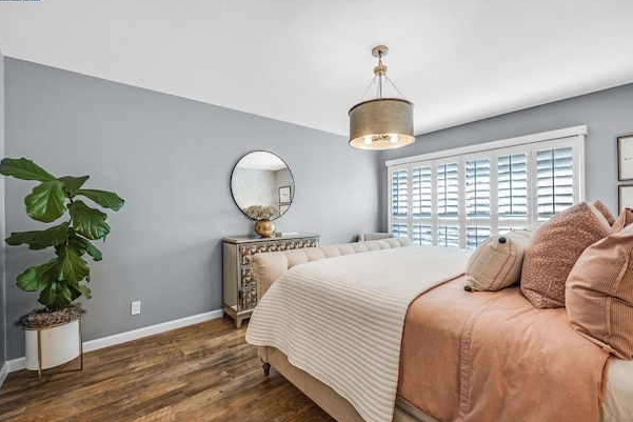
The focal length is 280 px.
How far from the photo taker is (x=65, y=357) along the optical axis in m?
2.05

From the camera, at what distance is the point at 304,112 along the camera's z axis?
348 centimetres

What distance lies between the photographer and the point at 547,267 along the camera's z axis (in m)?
1.12

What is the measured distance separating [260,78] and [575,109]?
3419 mm

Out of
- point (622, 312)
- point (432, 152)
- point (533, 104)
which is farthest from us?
point (432, 152)

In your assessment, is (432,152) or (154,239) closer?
(154,239)

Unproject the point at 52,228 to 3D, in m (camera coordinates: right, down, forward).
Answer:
(-1.85, 0.13, 1.97)

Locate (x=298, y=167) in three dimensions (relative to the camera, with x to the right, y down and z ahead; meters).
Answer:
(-0.25, -0.61, 3.93)

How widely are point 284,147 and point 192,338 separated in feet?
8.18

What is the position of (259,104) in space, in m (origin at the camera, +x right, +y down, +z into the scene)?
(-0.65, -1.23, 3.21)

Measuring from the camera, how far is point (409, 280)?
1.53 metres

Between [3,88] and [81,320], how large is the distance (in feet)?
6.26

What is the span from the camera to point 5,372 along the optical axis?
6.87 ft

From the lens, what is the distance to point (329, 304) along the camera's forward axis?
1.47m

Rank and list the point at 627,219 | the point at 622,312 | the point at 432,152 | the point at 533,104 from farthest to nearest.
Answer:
the point at 432,152, the point at 533,104, the point at 627,219, the point at 622,312

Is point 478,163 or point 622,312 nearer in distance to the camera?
point 622,312

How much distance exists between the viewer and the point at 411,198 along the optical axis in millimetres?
4507

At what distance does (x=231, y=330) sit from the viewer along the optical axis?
2.84 metres

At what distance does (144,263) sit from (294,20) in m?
2.54

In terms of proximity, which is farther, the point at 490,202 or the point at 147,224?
the point at 490,202

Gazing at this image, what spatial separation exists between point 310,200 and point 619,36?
3.30 m

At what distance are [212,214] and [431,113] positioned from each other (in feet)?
9.83

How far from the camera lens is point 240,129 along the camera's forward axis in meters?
3.40
